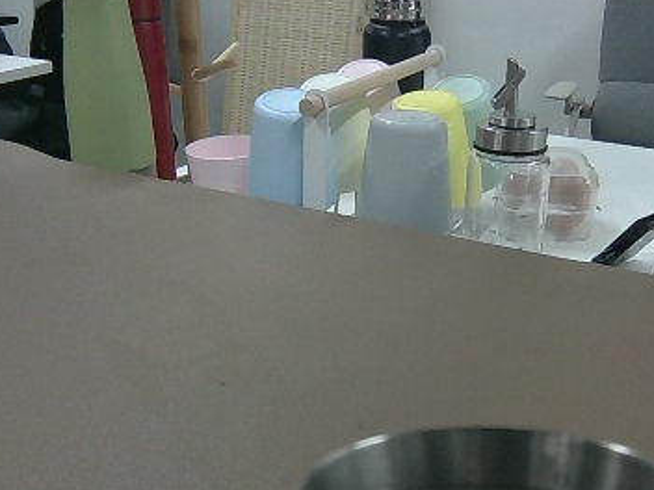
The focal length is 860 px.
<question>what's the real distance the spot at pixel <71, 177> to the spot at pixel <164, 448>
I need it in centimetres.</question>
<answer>38.0 centimetres.</answer>
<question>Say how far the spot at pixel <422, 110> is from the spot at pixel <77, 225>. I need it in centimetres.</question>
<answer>26.1 centimetres.</answer>
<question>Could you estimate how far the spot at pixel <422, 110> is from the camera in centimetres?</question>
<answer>65.7 centimetres.</answer>
